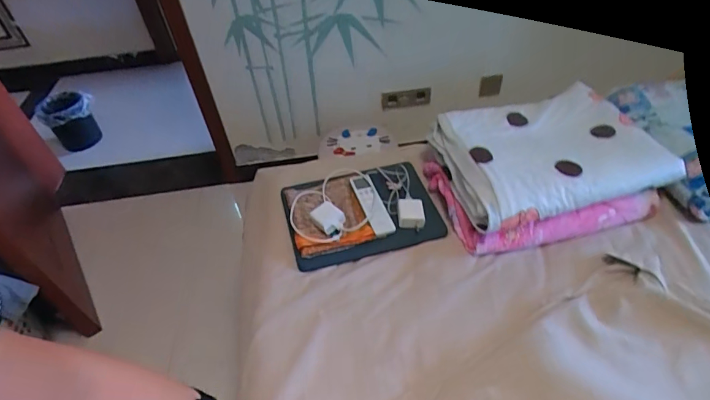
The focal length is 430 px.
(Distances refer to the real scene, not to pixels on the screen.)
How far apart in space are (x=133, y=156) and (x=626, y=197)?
84.78 inches

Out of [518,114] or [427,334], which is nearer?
[427,334]

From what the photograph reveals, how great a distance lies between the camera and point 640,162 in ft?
2.922

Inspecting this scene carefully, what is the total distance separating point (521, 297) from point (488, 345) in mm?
123

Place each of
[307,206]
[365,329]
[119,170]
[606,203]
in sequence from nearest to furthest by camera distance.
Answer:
[365,329], [606,203], [307,206], [119,170]

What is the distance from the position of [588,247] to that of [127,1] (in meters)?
2.529

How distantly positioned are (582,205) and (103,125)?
2233 millimetres

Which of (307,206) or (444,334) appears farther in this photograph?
(307,206)

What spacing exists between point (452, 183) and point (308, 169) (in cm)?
45.7

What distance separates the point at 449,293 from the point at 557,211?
26.7cm

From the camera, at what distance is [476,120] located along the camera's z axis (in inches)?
38.56

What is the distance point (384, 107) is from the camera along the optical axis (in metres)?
1.701

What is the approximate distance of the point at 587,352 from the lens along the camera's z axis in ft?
2.290

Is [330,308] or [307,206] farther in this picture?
[307,206]

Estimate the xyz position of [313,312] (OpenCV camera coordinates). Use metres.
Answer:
(-0.079, 0.213, 0.813)

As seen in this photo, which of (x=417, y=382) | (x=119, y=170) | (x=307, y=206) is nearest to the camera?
(x=417, y=382)

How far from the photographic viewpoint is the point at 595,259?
0.826 metres

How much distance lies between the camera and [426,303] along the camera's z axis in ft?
2.645

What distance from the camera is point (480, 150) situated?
0.902 meters

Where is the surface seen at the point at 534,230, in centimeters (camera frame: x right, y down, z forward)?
(36.3, 6.2, 86.6)

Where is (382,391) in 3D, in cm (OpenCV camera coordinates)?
(4.5, 31.3, 70.3)

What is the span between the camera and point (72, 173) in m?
2.097

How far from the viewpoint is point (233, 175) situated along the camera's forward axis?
76.27 inches
